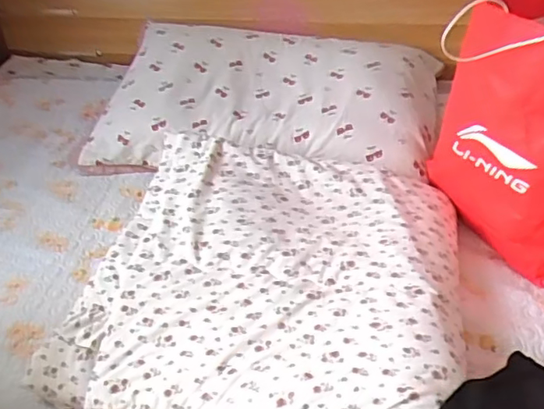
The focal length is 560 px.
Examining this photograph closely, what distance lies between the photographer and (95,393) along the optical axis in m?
0.687

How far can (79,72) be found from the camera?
1.430m

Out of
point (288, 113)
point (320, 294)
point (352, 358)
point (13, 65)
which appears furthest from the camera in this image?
point (13, 65)

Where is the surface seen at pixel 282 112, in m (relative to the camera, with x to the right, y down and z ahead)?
(0.021, -0.183, 1.121)

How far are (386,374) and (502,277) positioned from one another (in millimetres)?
342

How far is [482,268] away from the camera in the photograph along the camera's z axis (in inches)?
35.20

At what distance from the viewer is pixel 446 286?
30.07 inches

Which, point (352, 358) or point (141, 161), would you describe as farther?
point (141, 161)

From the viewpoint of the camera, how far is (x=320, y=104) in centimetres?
110.8

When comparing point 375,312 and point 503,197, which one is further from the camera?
point 503,197

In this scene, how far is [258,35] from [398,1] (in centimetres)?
37.8

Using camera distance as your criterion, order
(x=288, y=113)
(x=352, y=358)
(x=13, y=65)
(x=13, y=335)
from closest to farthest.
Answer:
(x=352, y=358) → (x=13, y=335) → (x=288, y=113) → (x=13, y=65)

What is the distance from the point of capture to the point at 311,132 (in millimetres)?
1068

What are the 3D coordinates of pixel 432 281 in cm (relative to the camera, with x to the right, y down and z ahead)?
(21.8, 10.4, 75.7)

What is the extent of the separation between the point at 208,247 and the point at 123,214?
320 millimetres

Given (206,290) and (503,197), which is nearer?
(206,290)

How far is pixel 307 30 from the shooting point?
1.452 meters

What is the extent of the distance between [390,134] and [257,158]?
26.1 cm

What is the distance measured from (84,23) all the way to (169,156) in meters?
0.726

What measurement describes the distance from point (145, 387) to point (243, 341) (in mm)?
129

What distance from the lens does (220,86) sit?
1.196m

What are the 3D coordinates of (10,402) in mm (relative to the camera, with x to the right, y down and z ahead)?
(-345, 261, 739)

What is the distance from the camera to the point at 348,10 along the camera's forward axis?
1.408 metres
